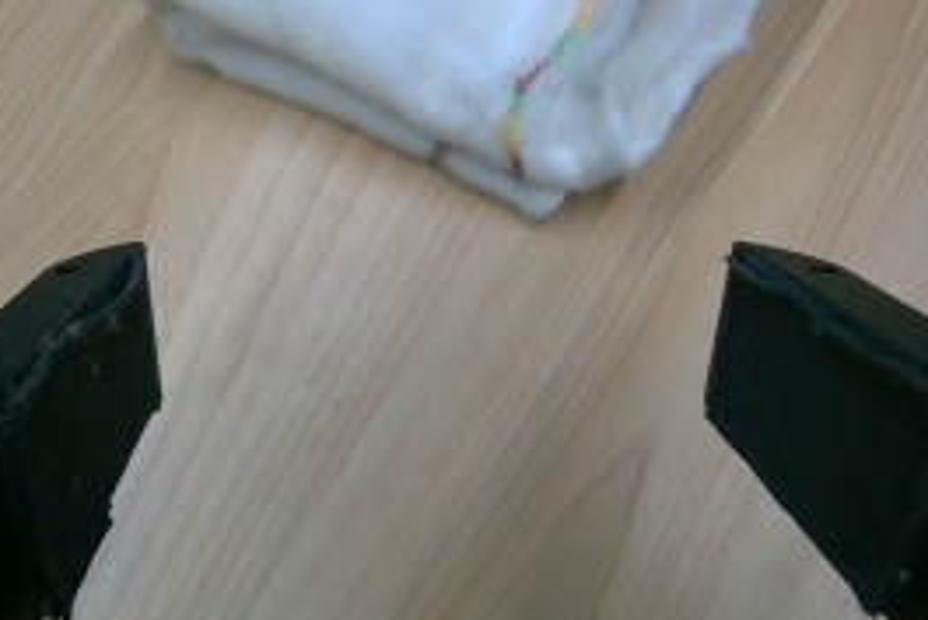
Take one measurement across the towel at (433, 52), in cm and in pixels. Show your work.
Physical size ≈ 13.7 cm
Endpoints: (176, 52), (733, 52)
Apparent size = 733 - 176 = 557 px
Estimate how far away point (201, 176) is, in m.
0.19
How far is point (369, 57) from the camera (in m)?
0.17
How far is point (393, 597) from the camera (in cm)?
14.4
